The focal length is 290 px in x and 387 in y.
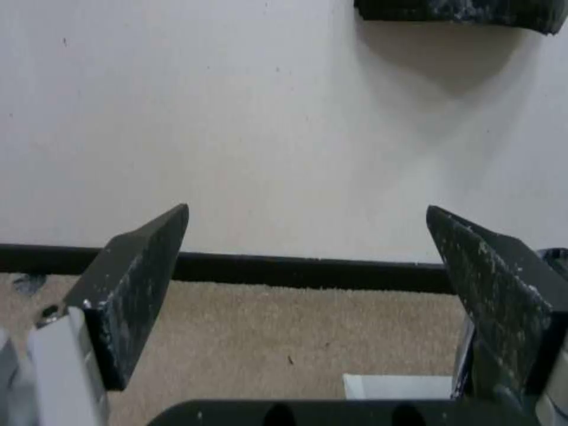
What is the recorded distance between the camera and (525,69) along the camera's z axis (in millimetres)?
456

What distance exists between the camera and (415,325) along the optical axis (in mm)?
561

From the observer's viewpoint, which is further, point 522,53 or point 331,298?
point 331,298

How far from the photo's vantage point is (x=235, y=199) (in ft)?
1.83

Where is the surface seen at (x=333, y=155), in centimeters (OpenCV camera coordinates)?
(9.1, -8.1, 52.0)

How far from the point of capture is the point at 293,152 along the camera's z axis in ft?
1.70

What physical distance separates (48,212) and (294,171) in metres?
0.51

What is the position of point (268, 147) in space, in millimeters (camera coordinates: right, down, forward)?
(-27, -91, 516)

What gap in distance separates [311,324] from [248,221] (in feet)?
0.64

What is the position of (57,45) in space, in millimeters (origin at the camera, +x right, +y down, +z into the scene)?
(-365, -205, 459)

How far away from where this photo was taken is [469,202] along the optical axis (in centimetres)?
54.7

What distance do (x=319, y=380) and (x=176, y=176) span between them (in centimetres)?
37.5

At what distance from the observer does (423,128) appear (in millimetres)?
497

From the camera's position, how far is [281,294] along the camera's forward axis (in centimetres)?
60.0

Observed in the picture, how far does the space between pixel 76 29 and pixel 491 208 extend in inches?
30.14

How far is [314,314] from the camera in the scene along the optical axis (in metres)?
0.57

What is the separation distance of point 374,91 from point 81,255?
0.64 m

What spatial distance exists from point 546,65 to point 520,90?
0.04 meters

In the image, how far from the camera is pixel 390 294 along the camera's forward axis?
2.004ft

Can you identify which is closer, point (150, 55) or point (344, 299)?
point (150, 55)
